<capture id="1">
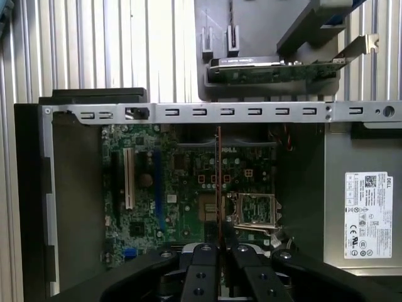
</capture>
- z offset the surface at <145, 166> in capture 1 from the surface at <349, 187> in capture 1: 0.14 m.
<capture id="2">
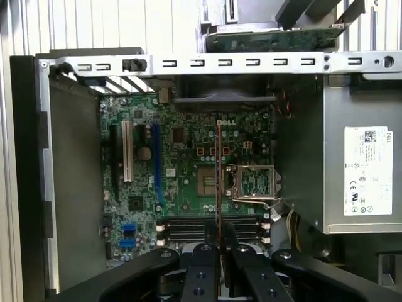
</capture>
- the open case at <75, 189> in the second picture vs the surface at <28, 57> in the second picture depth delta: 0.10 m.
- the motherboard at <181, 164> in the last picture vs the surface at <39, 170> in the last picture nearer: The surface at <39, 170> in the last picture.
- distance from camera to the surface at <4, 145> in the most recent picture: 0.37 m.
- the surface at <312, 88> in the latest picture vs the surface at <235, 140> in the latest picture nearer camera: The surface at <312, 88> in the latest picture.
